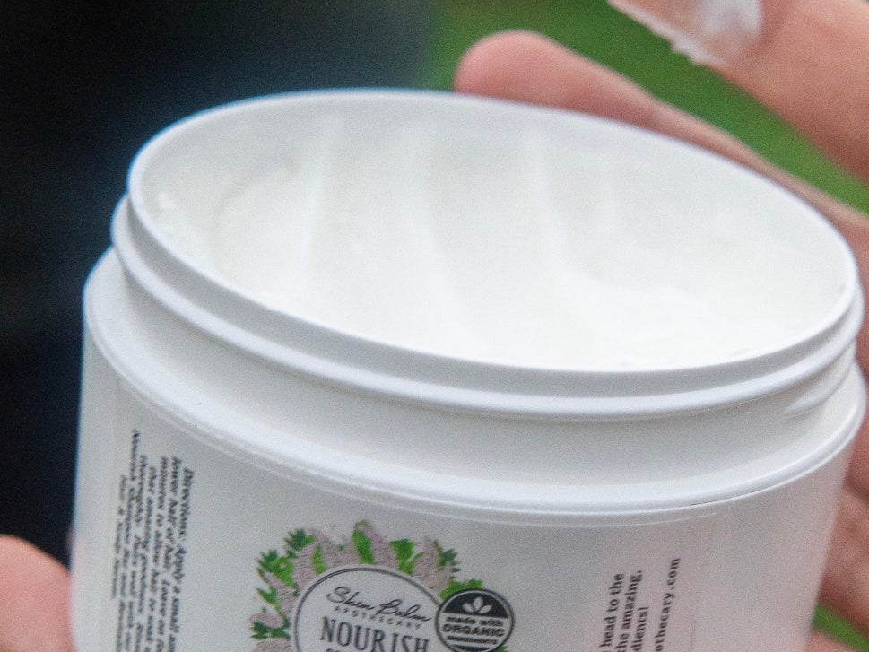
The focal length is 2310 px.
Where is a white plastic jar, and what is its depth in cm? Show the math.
Location: (447, 517)
Edge pixels: (80, 452), (815, 581)
Apparent size = sqrt((815 - 80)**2 + (581 - 452)**2) = 746 px
Real size ~ 9.0 cm
Depth = focal length * real size / apparent size = 2310 * 9.0 / 746 = 27.9 cm
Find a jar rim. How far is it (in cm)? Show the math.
Location: (475, 373)
Edge pixels: (120, 250), (855, 328)
Apparent size = sqrt((855 - 120)**2 + (328 - 250)**2) = 739 px
Real size ~ 8.6 cm
Depth = focal length * real size / apparent size = 2310 * 8.6 / 739 = 26.9 cm
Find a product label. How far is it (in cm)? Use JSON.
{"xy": [385, 633], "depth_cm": 26.9}
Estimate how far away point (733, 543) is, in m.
0.28
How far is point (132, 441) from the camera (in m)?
0.28
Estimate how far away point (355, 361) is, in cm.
26.3
